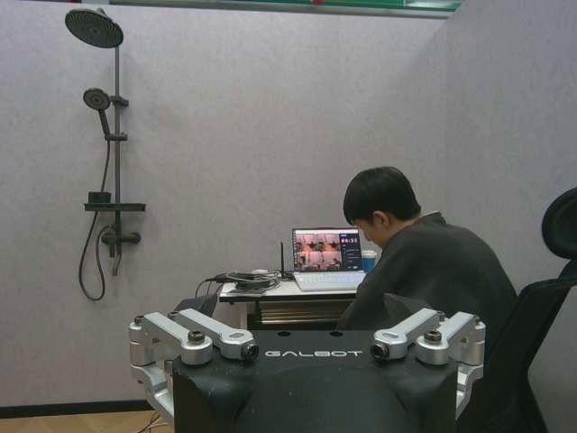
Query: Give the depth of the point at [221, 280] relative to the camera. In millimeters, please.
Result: 1388 millimeters
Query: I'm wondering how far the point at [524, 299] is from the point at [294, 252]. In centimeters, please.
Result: 99.8 centimeters
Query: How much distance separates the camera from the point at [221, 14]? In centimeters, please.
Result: 158.0 centimeters
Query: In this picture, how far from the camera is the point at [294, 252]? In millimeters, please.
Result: 1461 millimeters
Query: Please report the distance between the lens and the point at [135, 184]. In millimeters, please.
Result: 1555 millimeters
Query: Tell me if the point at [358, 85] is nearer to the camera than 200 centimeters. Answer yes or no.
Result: Yes
